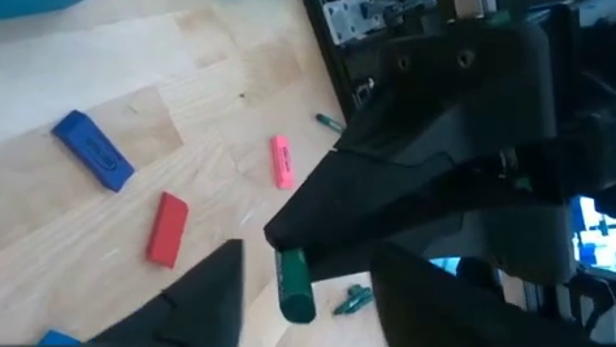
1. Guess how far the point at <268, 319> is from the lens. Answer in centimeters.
The point at <268, 319> sits about 35.3 cm away.
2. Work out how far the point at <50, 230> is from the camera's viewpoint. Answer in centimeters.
About 21.2 cm from the camera.
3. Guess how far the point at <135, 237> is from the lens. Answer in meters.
0.257 m or so.
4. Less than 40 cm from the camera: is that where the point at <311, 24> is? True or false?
false
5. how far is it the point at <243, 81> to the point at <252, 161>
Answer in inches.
It comes to 3.0 in.
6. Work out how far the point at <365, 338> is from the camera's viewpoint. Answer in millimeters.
It's about 498 mm away.
